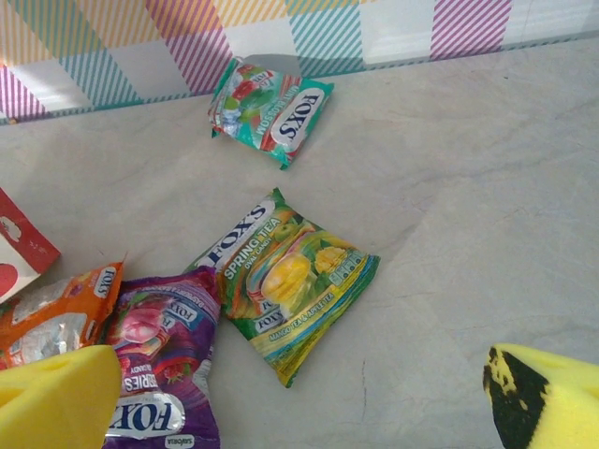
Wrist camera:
Packing a shelf left to right in the order shown in the photo, does the purple pouch @ (163, 326) go in before or after the orange pouch @ (59, 318)?
Answer:
after
Quick one, camera's view: which side of the orange pouch @ (59, 318) is closer to the gripper, right or left?
Answer:
right
